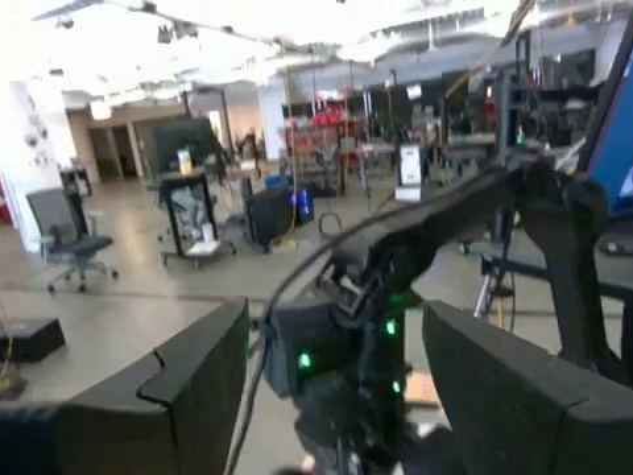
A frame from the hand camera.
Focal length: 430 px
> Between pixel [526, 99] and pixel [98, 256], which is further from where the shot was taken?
pixel [98, 256]
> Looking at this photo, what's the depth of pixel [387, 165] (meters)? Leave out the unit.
5.52
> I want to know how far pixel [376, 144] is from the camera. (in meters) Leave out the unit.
5.39
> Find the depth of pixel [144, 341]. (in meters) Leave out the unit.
2.90
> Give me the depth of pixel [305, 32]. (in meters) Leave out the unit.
5.14
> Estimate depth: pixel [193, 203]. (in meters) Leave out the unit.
4.31
